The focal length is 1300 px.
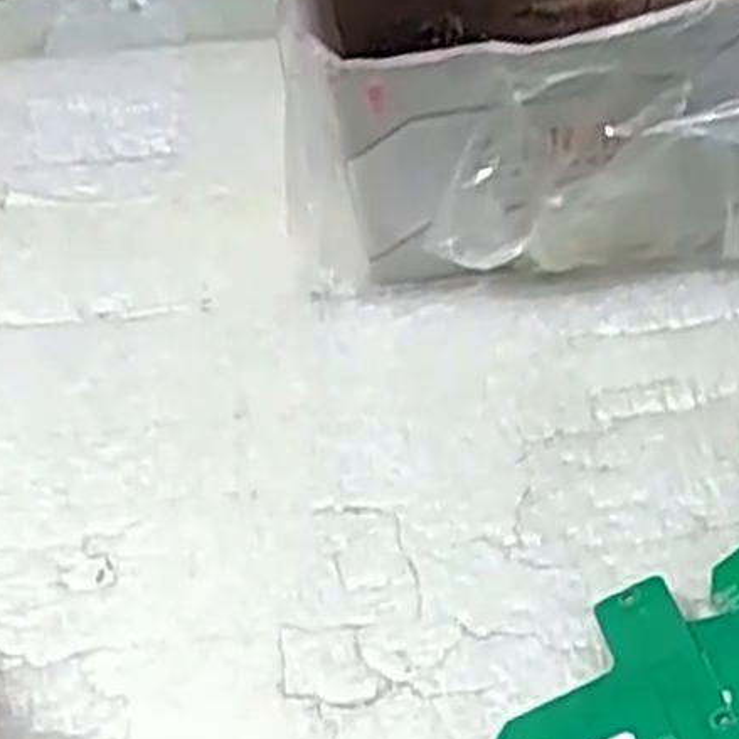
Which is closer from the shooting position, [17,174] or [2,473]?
[2,473]

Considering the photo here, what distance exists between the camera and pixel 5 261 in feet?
1.31

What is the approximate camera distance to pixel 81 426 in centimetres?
36.3

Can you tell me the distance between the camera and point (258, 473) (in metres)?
0.35

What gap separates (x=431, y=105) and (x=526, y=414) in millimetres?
83

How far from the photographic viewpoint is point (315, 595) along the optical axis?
32.1cm

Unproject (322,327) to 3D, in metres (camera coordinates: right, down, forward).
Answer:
(-0.013, -0.011, 0.374)

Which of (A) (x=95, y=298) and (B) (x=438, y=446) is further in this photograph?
(A) (x=95, y=298)

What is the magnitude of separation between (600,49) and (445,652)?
0.505ft

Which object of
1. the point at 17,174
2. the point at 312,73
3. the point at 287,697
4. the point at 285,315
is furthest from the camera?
the point at 17,174

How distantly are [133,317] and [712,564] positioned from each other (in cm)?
18.1

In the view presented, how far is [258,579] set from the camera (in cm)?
32.5

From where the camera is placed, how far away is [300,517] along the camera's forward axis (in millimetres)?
337

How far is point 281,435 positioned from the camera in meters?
0.35

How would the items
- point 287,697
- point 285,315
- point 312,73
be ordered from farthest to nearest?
point 285,315 → point 312,73 → point 287,697

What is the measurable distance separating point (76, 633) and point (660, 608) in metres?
0.14

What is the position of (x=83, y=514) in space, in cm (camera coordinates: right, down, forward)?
(-7.4, 3.8, 34.5)

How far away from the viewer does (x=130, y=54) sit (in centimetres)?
46.1

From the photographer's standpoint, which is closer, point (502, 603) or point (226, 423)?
point (502, 603)

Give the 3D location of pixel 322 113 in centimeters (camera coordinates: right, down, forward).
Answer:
(-1.1, -6.4, 34.2)

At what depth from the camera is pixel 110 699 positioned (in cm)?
31.0

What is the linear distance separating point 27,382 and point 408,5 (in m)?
0.16

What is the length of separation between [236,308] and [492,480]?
9.3 centimetres
